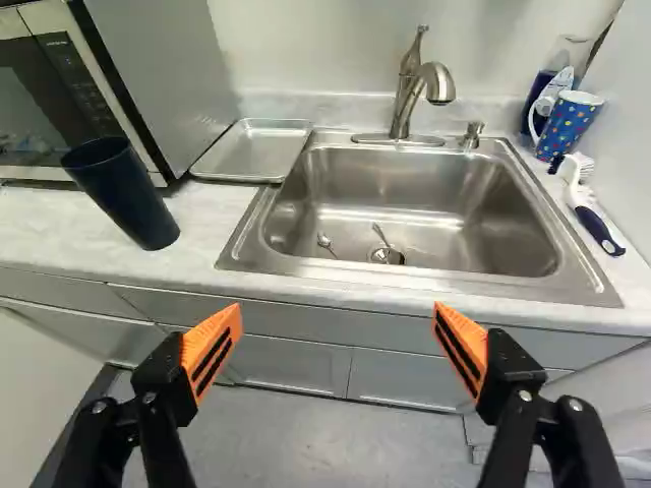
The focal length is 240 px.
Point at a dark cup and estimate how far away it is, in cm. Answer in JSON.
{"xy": [105, 165], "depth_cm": 30.7}
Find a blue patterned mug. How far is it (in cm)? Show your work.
Position in the image: (575, 111)
Opposite edges: (551, 115), (581, 136)
Span in the image = √((581 - 551)² + (136 - 115)²) = 37 px
Actual span ≈ 8.2 cm
Distance = focal length · actual span / span in the image = 240 · 8.2 / 37 = 53.2 cm
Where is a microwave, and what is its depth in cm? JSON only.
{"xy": [94, 68], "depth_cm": 34.1}
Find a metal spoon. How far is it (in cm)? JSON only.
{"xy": [323, 241], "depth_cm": 71.4}
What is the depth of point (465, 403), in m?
0.767
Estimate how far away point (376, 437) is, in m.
0.946
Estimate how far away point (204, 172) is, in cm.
56.1
